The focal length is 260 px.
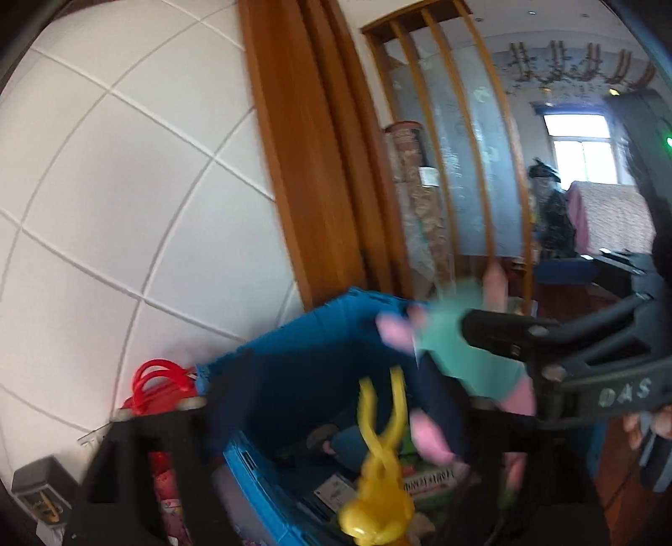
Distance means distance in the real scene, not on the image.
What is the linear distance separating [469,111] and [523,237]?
27.46 inches

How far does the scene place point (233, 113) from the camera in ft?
1.999

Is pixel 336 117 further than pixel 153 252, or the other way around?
pixel 336 117

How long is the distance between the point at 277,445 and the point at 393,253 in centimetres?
75.2

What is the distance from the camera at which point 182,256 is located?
0.574 meters

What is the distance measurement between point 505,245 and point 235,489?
1.472 meters

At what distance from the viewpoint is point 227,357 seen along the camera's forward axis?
452 mm

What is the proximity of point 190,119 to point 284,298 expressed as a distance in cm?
62.7

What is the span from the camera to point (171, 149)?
0.508 meters

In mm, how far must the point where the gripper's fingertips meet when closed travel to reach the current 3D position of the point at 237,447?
195

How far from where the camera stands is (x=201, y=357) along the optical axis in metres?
0.619

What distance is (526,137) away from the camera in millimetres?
2303

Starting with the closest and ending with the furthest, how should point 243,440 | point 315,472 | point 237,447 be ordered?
1. point 237,447
2. point 243,440
3. point 315,472

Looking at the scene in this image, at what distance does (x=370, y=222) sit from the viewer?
829mm

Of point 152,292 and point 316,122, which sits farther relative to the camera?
point 316,122

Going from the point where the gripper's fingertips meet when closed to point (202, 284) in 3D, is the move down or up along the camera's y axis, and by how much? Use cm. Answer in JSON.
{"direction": "up", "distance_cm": 3.5}

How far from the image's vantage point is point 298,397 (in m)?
0.538

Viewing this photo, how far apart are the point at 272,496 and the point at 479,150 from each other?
4.725 feet

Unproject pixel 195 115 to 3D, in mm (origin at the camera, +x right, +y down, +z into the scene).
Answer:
(-391, -474, 531)

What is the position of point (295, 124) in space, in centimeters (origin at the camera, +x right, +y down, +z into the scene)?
(-11.5, -46.4, 64.2)

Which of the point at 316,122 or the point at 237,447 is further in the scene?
the point at 316,122

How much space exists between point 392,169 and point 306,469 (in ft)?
3.610

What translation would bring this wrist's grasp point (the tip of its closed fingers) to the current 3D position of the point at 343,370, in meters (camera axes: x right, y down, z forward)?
(0.022, 0.175, 0.479)

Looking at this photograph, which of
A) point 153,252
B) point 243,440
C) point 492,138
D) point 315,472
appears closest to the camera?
point 243,440

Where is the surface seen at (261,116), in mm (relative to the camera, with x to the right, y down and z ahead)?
(-206, -474, 593)

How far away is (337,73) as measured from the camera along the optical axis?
677mm

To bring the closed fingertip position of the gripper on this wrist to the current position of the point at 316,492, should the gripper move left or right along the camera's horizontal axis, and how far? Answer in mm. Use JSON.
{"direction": "left", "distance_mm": 36}
